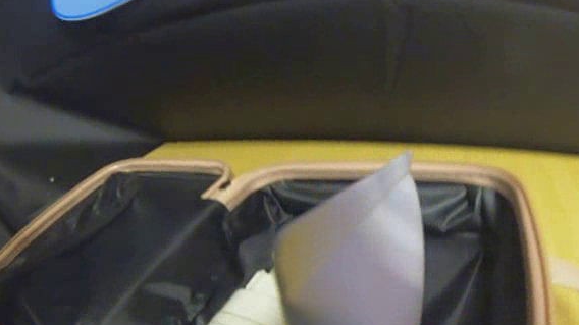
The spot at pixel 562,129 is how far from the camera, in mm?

269 millimeters

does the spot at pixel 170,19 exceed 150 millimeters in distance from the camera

yes

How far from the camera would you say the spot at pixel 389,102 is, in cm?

34.2 centimeters

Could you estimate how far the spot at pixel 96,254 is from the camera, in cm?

24.1 centimeters

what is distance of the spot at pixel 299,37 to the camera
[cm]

31.1 centimeters

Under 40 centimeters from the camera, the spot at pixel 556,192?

yes

